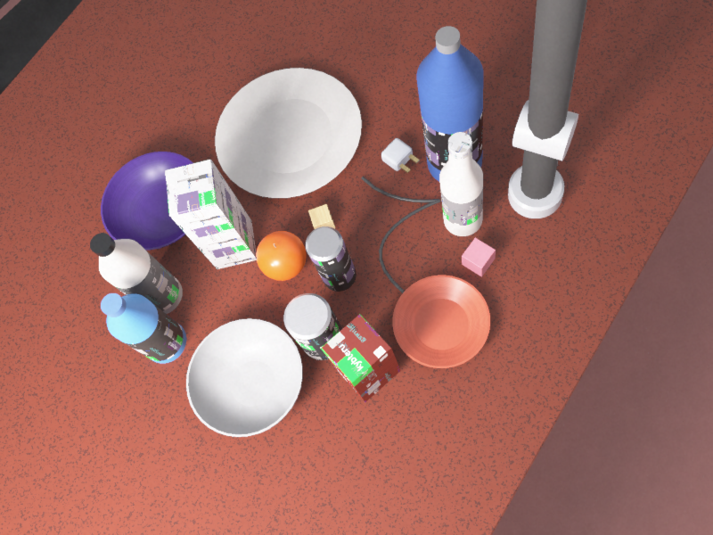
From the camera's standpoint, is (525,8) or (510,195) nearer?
(510,195)

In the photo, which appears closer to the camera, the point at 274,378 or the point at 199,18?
the point at 274,378

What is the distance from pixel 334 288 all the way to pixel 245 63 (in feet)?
1.557

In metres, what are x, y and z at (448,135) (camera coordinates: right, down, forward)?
(0.129, -0.186, 1.050)

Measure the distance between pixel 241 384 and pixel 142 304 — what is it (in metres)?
0.194

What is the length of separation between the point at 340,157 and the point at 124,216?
1.220 ft

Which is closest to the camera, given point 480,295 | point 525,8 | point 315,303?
point 315,303

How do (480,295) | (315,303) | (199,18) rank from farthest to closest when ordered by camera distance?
(199,18) > (480,295) > (315,303)

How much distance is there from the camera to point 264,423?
3.521ft

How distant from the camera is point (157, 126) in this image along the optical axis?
131.8 cm

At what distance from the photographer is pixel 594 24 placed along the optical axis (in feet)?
4.132

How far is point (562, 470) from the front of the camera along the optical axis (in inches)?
69.71

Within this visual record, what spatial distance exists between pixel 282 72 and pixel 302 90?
0.050m

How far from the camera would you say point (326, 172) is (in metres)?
1.216

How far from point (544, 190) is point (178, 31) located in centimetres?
74.6

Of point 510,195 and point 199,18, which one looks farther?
point 199,18

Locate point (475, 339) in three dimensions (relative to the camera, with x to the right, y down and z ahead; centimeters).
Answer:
(17.2, 10.4, 108.0)

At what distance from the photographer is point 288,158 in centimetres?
124.9

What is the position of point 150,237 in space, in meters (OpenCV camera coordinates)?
(-0.339, -0.049, 1.230)

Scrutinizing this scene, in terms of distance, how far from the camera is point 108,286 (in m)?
1.216

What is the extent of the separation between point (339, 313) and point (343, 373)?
0.182 metres

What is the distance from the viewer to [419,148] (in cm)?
122.3

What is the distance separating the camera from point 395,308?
110.7 cm
